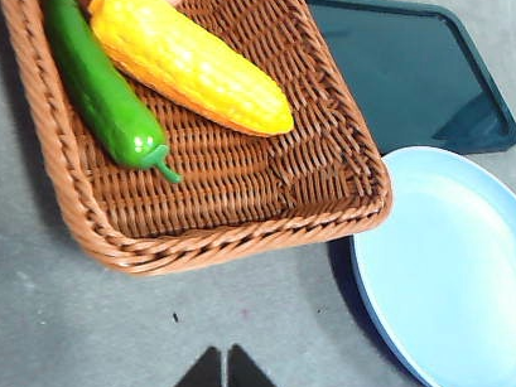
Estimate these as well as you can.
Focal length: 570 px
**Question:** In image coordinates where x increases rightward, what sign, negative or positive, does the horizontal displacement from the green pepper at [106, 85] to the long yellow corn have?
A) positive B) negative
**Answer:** A) positive

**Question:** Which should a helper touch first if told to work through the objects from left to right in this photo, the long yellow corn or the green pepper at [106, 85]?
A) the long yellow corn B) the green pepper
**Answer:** B) the green pepper

